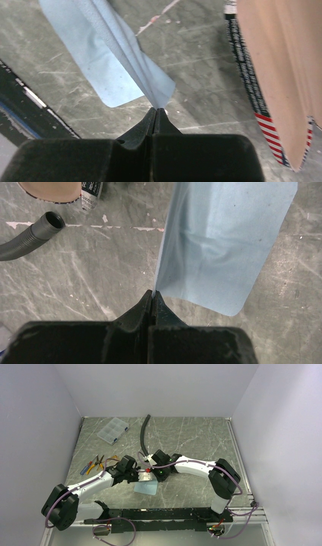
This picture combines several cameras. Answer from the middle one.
### is the camera less than 11 cm away from the tabletop near (75,277)
Write 1 for yes and 0 for no.
0

### What's the camera depth reading for the spot at pixel (251,210)? I need it in cm. No need to be exact. Reply in plain English.
It's roughly 14 cm from the lens.

### quick q: the light-blue cloth near (220,246) under 30 cm from the cam? Write 1 for yes and 0 for no.
1

### What distance is the spot at pixel (54,292) from the camera at? I need it in cm. No need to be exact. Reply in plain English.
The spot at pixel (54,292) sits about 25 cm away.

### Along the viewing direction, how far away is the spot at pixel (28,282)? I need it in cm. No need to be exact. Reply in plain English.
27 cm.

